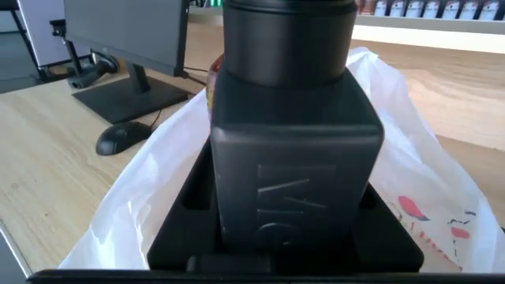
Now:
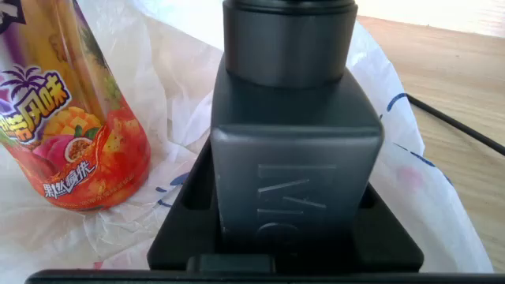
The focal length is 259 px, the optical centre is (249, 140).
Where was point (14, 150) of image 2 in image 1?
hidden
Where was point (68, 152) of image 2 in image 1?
hidden
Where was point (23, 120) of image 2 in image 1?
hidden
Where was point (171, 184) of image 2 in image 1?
hidden
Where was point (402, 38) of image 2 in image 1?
[477, 157]
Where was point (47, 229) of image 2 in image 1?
hidden
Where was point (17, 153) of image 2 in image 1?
hidden
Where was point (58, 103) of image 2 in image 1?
hidden
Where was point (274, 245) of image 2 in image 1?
on the gripper
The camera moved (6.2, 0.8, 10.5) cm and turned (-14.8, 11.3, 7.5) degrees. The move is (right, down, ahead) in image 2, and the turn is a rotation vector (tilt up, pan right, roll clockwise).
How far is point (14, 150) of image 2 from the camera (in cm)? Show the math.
Match in image 1: hidden, so can't triangulate
Depth by eye ≈ 11.5 cm
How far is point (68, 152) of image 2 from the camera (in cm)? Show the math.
Match in image 1: hidden, so can't triangulate
Depth by eye ≈ 11.8 cm
